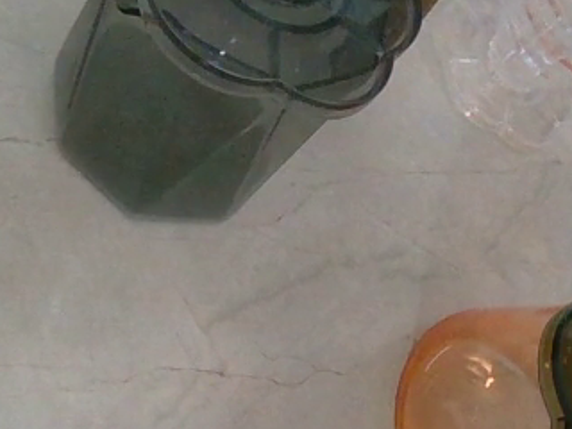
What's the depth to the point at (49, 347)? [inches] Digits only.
9.0

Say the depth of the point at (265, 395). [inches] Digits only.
10.2

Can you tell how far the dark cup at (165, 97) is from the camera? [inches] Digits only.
7.9

